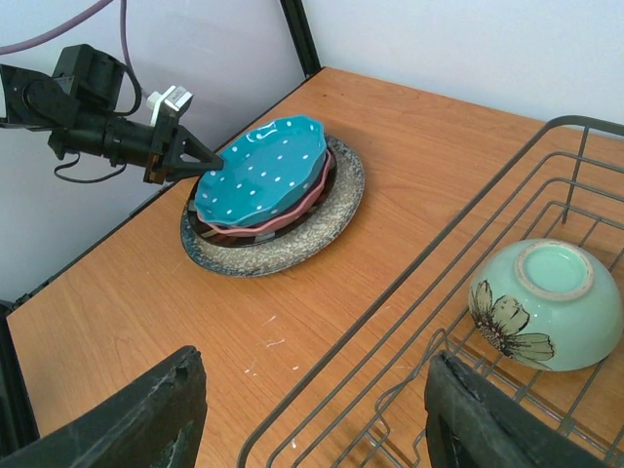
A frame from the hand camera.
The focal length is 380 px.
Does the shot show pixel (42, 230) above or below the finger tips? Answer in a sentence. Pixel (42, 230) appears above the finger tips in the shot.
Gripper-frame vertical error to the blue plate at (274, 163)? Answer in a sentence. The up/down move of the end effector in its own frame that lines it up with the blue plate at (274, 163) is 83 mm down.
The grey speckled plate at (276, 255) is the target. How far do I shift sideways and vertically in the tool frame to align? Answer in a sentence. In the gripper frame, pointing the fingers straight at the grey speckled plate at (276, 255) calls for a shift of 50 mm to the left and 175 mm down.
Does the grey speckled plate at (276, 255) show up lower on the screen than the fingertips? No.
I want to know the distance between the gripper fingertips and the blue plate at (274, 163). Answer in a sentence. The straight-line distance between the gripper tips and the blue plate at (274, 163) is 438 mm.
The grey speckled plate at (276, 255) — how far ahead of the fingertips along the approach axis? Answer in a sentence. The approach depth from the fingertips to the grey speckled plate at (276, 255) is about 339 mm.
